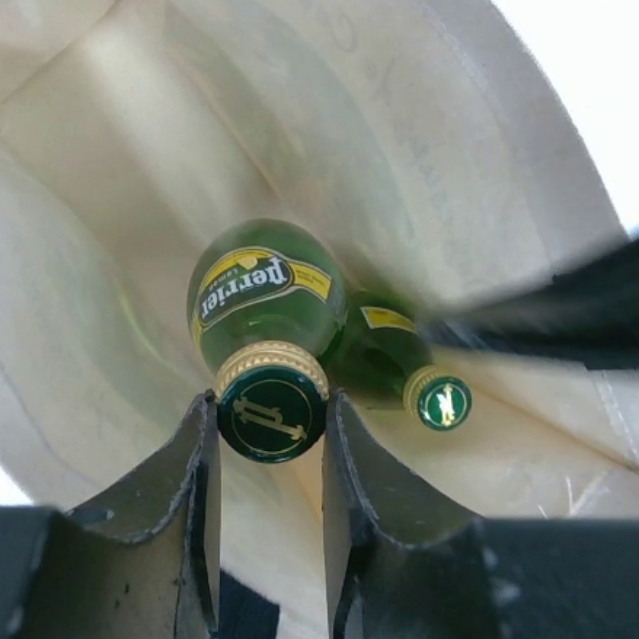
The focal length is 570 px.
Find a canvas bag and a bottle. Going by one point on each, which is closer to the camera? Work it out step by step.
Canvas bag: pixel (34, 149), depth ≈ 36.6 cm
Bottle: pixel (267, 299), depth ≈ 18.3 cm
Compare the depths: 18.3 < 36.6
Answer: bottle
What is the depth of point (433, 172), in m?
0.233
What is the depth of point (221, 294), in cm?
19.0
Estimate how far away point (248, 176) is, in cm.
39.2
